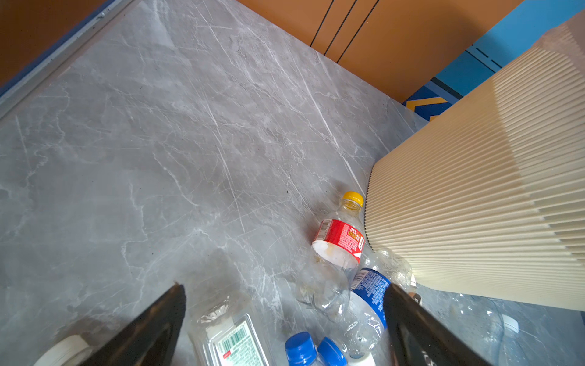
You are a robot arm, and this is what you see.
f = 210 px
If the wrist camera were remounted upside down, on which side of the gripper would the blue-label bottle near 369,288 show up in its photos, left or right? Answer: Left
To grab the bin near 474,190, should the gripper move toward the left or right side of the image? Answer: Right
